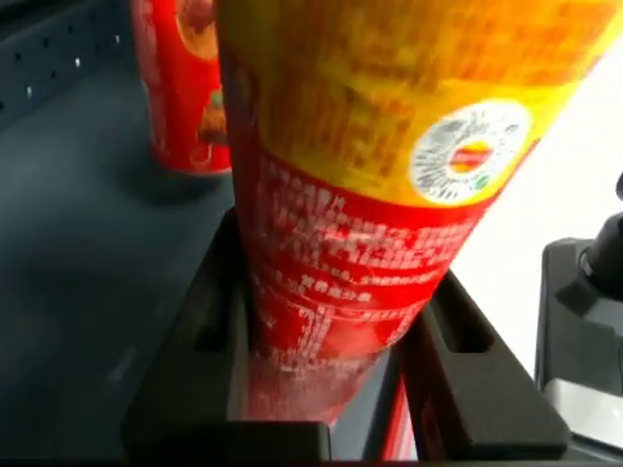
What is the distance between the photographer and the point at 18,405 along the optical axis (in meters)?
0.145

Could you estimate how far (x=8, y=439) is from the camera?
137 mm

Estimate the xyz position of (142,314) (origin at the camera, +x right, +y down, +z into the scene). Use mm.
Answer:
(-73, 35, 180)

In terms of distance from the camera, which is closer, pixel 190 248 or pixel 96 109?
pixel 190 248

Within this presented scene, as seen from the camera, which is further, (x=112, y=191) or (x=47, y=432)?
(x=112, y=191)

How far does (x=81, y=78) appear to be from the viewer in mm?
302

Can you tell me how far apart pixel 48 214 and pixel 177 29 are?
11.2 centimetres

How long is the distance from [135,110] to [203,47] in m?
0.129

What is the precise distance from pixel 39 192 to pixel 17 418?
12.1 centimetres

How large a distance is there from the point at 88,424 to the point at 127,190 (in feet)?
0.416

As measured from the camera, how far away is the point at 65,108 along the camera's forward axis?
0.274m

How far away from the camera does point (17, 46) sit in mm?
251

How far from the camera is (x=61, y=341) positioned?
164 millimetres

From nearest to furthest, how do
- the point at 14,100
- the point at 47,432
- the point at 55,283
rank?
the point at 47,432
the point at 55,283
the point at 14,100

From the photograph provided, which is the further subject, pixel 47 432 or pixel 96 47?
pixel 96 47

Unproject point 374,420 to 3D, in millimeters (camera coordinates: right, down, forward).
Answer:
(24, 71, 162)

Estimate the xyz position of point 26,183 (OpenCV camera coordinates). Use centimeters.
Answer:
(-15.2, -2.7, 21.9)

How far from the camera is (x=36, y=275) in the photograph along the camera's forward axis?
183mm

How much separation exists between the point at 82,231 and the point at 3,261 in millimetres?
36

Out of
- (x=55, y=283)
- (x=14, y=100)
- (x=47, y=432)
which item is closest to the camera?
(x=47, y=432)

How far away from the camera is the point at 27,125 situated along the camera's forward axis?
25.5 centimetres

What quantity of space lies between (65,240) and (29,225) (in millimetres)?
22

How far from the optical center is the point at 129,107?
287 mm
